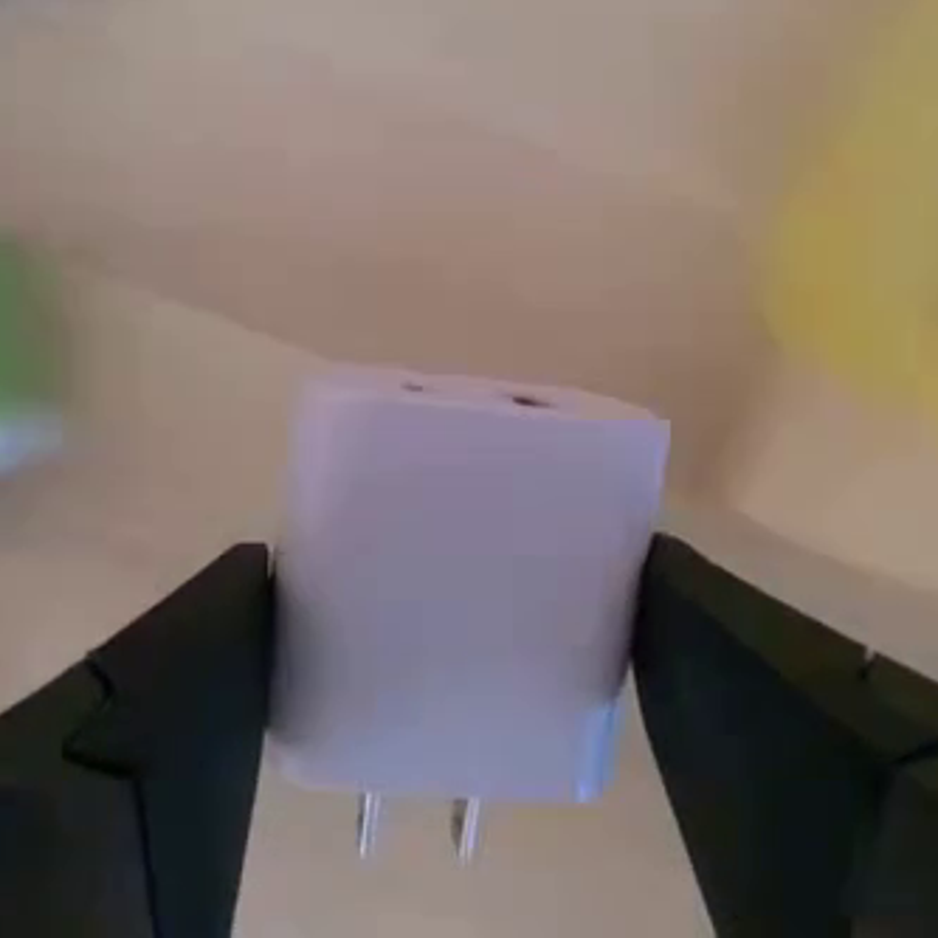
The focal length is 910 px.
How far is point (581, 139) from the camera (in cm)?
15.6
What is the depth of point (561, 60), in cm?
15.4
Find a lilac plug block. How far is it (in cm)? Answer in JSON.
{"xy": [463, 615], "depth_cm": 9.3}
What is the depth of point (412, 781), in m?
0.095
